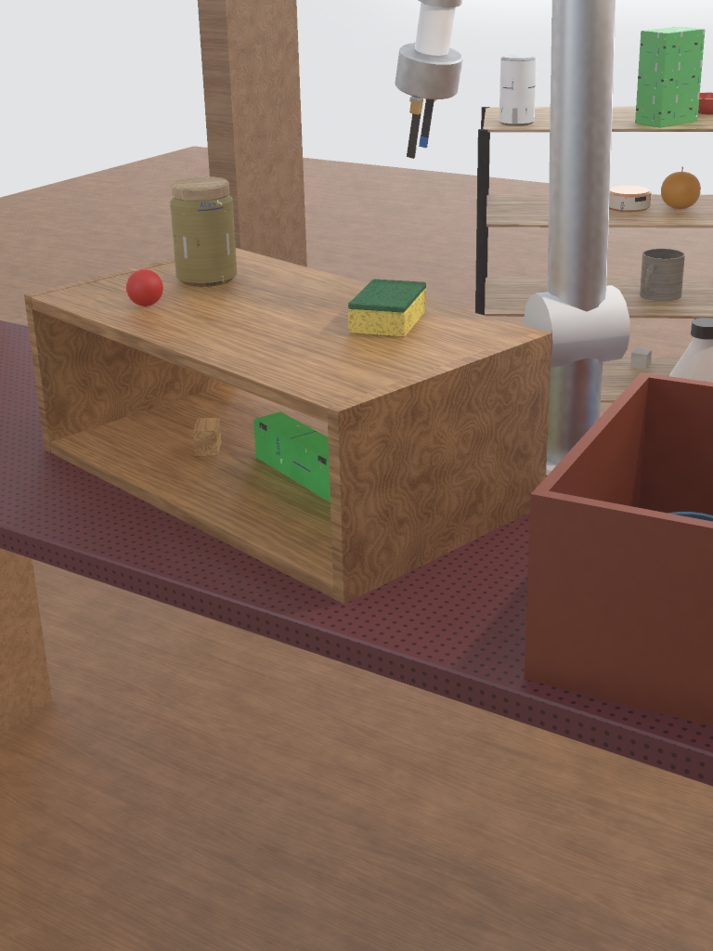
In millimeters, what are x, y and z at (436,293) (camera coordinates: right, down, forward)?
(279, -631, 4553)

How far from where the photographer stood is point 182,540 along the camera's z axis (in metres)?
1.33

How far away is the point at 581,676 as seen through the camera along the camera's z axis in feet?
3.48

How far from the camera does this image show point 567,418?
4.490ft

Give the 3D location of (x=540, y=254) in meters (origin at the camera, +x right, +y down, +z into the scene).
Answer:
(0.704, -0.846, 5.001)

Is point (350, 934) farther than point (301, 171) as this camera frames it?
No

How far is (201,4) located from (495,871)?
5.983 feet

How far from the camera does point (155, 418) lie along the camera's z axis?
1.60 metres

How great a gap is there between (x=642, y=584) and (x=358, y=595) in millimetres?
307

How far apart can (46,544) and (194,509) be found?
154 millimetres

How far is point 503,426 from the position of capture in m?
1.30

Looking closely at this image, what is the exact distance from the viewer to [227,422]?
1.58 meters

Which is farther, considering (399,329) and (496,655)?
(399,329)

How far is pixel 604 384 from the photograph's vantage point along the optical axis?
2696mm

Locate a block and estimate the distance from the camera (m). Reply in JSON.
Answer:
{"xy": [207, 436], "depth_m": 1.479}

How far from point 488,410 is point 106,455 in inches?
18.65

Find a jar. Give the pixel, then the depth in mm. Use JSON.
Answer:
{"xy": [203, 231], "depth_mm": 1455}

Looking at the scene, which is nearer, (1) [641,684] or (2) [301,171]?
(1) [641,684]

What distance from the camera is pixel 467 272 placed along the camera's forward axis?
4790 mm
